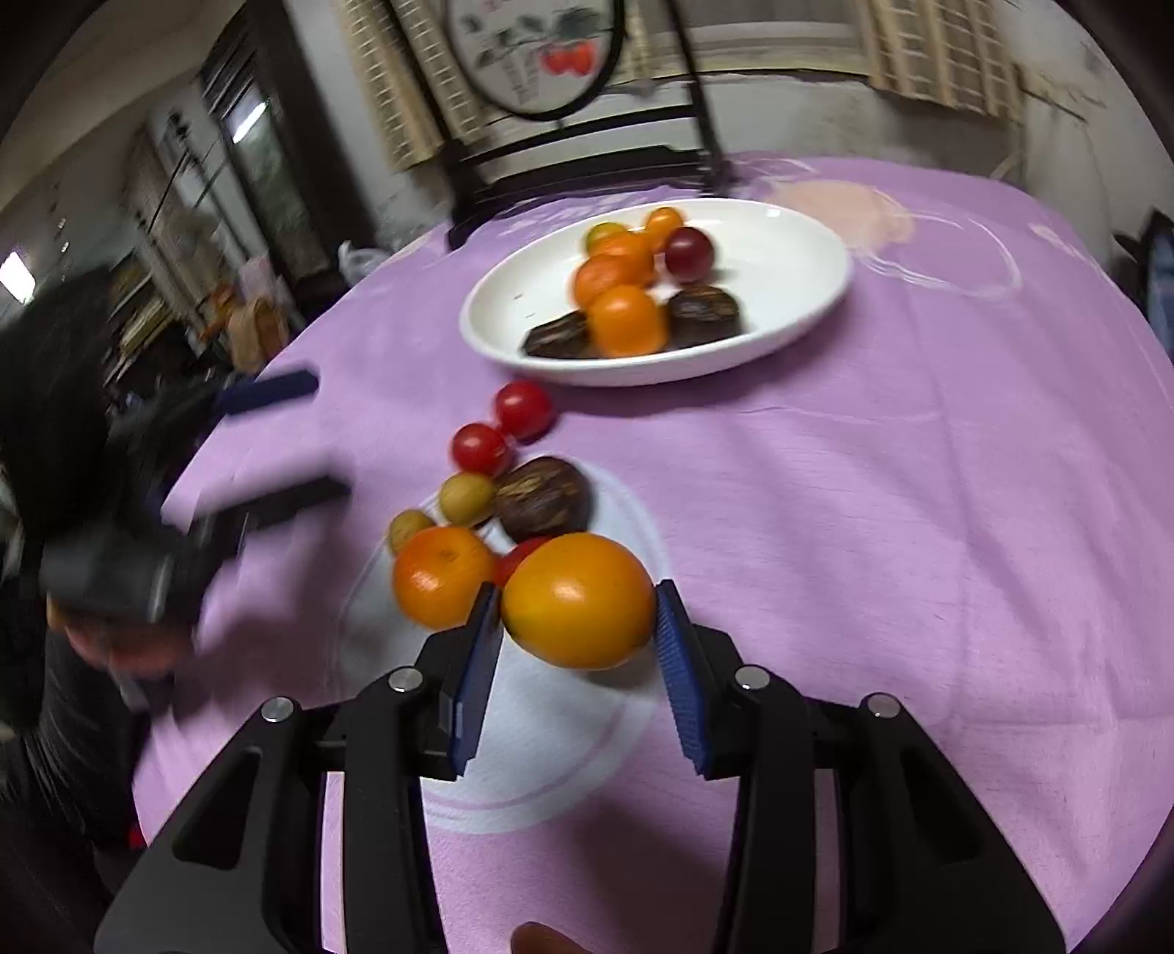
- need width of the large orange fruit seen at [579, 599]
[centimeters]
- I'd estimate 3.9 centimeters.
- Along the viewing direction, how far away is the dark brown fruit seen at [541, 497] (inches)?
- Its depth is about 6.9 inches.
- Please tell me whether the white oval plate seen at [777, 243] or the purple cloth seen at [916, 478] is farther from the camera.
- The white oval plate is further away.
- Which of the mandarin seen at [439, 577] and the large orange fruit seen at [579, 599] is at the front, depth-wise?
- The nearer one is the large orange fruit.
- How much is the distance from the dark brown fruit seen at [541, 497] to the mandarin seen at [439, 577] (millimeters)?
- 50 millimeters
